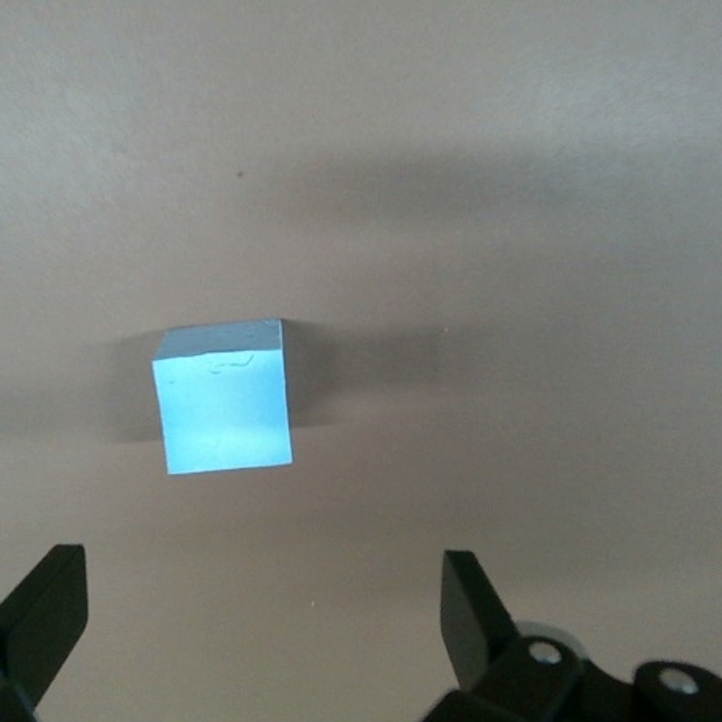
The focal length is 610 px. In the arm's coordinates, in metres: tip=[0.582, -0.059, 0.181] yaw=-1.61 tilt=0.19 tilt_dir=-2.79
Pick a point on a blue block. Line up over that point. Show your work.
Blue block: pixel (220, 373)
Going straight down, the gripper lands at: (260, 416)
Gap right in the picture ≈ -0.018 m
Gap up in the picture ≈ 0.022 m
Picture right, in the arm's axes = (cos(yaw), sin(yaw)) = (cos(-1.61), sin(-1.61)) = (-0.039, -0.999)
Picture up, in the arm's axes = (-sin(yaw), cos(yaw)) = (0.999, -0.039)
Move = gap right × picture right + gap up × picture up = -0.018 × (-0.039, -0.999) + 0.022 × (0.999, -0.039) = (0.023, 0.017) m
New position = tip + move = (0.582, -0.059) + (0.023, 0.017) = (0.605, -0.042) m
Length of the move = √(0.023² + 0.017²) = 0.029 m
Lined up to begin with (within 0.02 m)? 0.029 ≥ 0.02, so no
